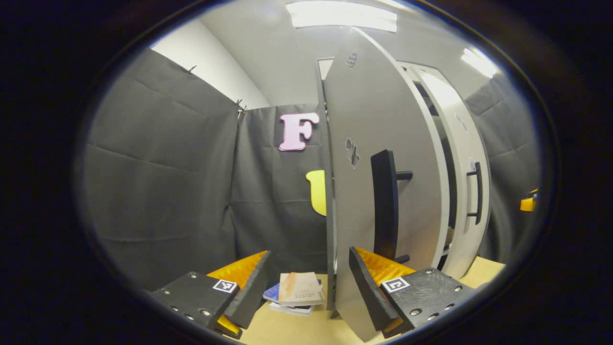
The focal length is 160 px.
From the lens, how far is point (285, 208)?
0.97 m

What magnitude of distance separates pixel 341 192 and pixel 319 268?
824 mm

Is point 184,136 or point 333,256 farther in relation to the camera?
point 184,136

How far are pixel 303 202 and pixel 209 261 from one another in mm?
756

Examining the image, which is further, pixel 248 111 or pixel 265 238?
pixel 248 111

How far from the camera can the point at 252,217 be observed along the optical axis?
942mm

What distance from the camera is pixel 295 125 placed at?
3.805 ft

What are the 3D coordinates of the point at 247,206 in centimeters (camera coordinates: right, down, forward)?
(-39.9, 24.6, 96.5)

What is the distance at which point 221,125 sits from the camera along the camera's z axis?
3.207 ft

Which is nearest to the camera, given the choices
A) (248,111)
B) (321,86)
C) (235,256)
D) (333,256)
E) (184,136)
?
(333,256)

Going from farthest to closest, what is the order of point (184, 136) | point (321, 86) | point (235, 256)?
point (235, 256)
point (184, 136)
point (321, 86)

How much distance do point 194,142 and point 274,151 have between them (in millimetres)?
576

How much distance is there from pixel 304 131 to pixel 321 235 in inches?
33.83

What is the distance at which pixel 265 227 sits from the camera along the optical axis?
3.034 ft

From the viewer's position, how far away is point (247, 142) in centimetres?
112.8

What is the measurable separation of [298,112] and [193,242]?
1.31m

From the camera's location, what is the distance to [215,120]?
0.91 meters

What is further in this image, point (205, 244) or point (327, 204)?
point (205, 244)

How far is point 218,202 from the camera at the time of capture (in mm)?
857

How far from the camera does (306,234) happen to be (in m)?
0.91

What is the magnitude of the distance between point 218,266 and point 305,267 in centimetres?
57.0

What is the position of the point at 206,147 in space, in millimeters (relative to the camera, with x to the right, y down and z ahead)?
(-643, -197, 820)

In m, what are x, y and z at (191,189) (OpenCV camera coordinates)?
(-0.636, 0.096, 0.671)
